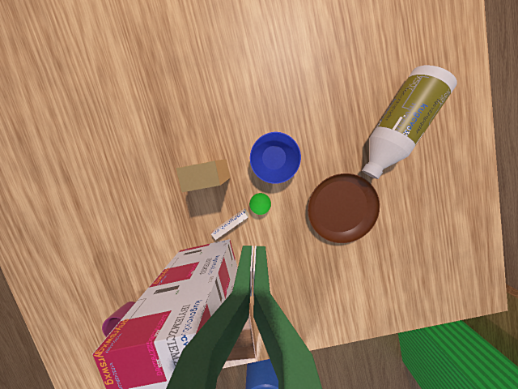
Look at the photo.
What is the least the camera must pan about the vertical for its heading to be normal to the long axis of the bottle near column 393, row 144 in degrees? 60
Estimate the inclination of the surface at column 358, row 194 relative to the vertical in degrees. 89
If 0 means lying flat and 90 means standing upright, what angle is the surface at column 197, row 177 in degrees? 0
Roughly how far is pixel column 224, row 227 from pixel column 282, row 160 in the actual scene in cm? 16.2
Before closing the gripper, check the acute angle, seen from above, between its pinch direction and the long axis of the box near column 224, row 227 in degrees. 37
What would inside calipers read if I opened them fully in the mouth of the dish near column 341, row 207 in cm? 12.8
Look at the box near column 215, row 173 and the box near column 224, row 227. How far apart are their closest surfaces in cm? 6.4
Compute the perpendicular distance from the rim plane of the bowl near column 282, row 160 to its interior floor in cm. 3.9
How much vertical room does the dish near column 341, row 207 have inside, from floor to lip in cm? 1.7
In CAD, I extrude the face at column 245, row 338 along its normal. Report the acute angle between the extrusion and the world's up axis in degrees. 0
